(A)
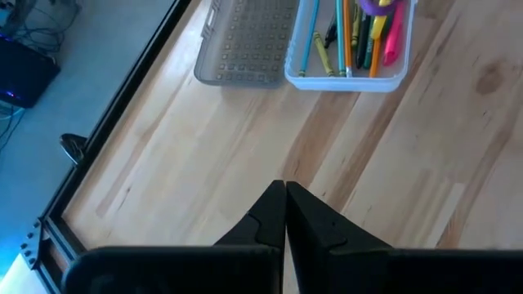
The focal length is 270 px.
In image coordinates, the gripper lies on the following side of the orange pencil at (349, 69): left.
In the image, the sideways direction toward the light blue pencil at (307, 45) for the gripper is right.
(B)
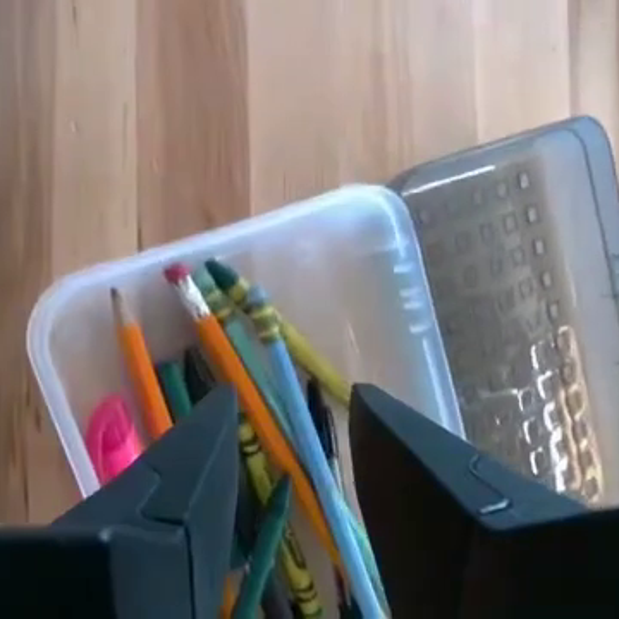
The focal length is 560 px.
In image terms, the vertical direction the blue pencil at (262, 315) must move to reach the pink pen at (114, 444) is down.
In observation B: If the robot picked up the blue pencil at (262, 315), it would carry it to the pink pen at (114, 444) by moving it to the left in the frame.
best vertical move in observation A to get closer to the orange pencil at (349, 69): up
